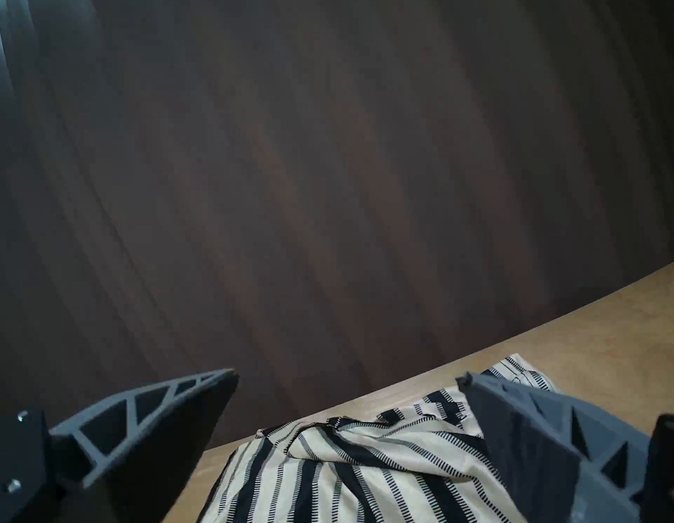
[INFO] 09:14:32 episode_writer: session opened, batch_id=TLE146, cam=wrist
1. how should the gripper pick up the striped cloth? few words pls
Pinch a raised fold, then lift slowly.
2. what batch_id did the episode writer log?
The logged batch_id is TLE146.
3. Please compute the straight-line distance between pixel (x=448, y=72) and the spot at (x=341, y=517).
My estimate is 33.3 inches.
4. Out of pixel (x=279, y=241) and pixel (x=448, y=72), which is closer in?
Pixel (x=448, y=72), I think.
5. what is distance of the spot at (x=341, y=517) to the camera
8.5 inches from the camera.
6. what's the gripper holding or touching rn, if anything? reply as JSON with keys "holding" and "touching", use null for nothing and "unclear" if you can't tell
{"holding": null, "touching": "unclear"}
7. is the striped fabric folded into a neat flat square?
No, it's bunched up and wrinkled.
